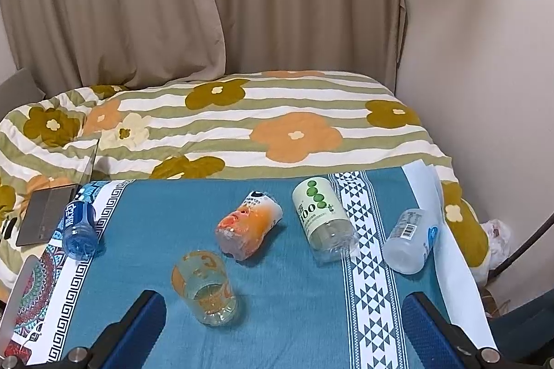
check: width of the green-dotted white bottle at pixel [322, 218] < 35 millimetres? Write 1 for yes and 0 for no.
0
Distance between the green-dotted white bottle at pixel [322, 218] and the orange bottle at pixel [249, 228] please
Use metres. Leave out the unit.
0.091
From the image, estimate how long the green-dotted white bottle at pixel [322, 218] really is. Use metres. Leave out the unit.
0.116
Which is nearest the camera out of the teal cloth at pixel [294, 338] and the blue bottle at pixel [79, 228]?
teal cloth
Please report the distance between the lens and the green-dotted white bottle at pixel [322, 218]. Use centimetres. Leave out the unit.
34.4
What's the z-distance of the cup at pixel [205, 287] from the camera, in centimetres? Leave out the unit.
27.4
